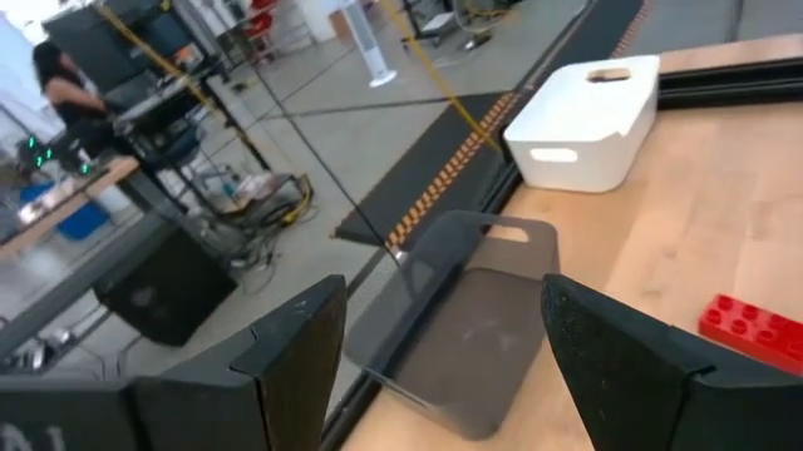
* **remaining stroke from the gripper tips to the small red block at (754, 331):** 153 millimetres
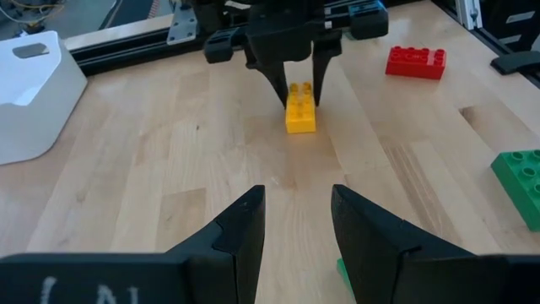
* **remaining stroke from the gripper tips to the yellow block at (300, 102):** 212 millimetres
